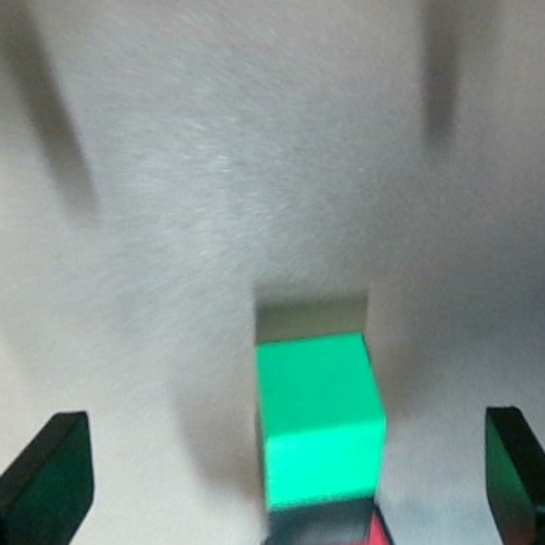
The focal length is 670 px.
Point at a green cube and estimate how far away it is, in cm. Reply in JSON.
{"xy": [322, 423], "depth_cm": 19.3}
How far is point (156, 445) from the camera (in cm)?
23.5
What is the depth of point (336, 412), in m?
0.20
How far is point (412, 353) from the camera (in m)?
0.23
